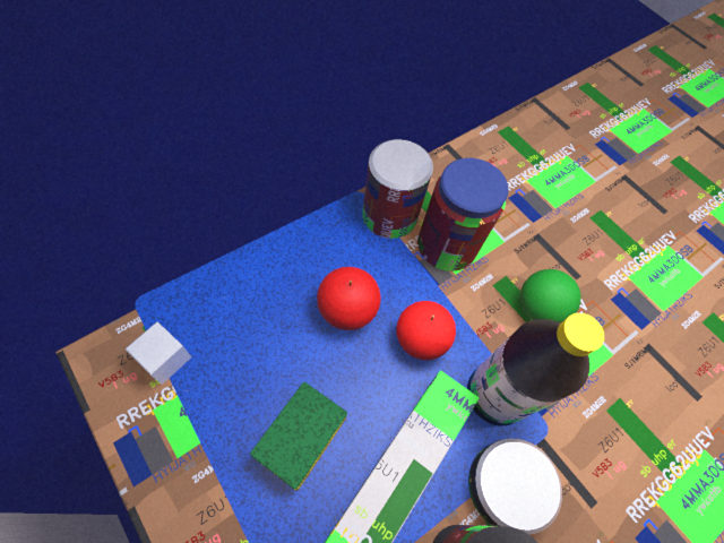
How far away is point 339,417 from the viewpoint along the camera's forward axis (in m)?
0.469

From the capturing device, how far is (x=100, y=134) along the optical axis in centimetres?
177.7

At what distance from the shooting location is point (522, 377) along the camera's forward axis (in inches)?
15.38

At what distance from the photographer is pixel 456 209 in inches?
19.19

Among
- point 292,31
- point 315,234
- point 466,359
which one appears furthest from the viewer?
point 292,31

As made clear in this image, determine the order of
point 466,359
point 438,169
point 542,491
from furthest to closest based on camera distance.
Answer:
point 438,169 > point 466,359 > point 542,491

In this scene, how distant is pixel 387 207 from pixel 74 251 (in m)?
1.394

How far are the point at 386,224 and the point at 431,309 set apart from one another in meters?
0.133

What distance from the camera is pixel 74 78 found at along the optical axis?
6.240 feet

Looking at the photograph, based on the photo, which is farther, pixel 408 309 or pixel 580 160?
pixel 580 160

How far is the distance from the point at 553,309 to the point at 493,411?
135 millimetres

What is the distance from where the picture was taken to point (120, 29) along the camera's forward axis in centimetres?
205.9

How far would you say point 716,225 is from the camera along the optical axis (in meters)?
0.660

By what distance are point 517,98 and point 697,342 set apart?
1708mm

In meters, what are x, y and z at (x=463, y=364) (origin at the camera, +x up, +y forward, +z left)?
(-0.107, 0.537, -0.117)

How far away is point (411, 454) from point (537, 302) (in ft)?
0.722

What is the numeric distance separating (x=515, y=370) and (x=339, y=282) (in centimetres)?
20.1

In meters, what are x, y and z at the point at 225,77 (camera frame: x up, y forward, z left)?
(0.818, 1.968, 0.575)

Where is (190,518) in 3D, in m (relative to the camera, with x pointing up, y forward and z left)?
(-0.236, 0.446, 0.164)

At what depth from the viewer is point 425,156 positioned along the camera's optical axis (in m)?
0.535

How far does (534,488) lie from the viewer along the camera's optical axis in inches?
17.65

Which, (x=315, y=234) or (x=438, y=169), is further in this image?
(x=438, y=169)
